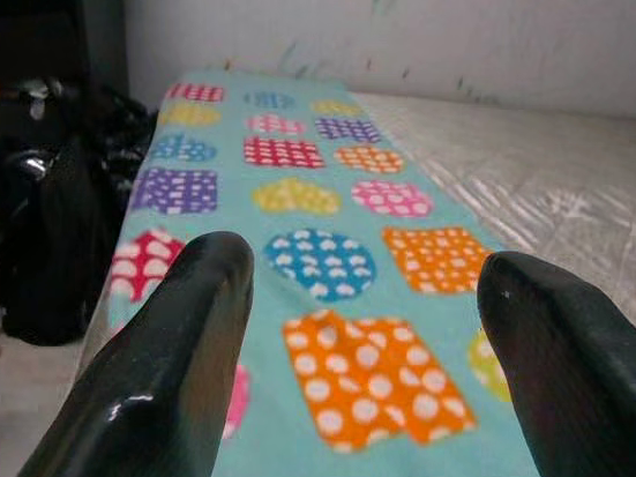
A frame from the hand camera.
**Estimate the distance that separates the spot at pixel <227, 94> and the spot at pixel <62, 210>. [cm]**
46.7 cm

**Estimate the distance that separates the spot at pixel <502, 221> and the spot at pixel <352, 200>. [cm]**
23.6 cm

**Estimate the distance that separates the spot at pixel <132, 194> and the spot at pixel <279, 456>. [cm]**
43.0 cm

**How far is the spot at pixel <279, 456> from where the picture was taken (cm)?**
31.7 cm

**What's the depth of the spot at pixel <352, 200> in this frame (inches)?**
27.0 in

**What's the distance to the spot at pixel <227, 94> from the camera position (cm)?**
110.3 cm

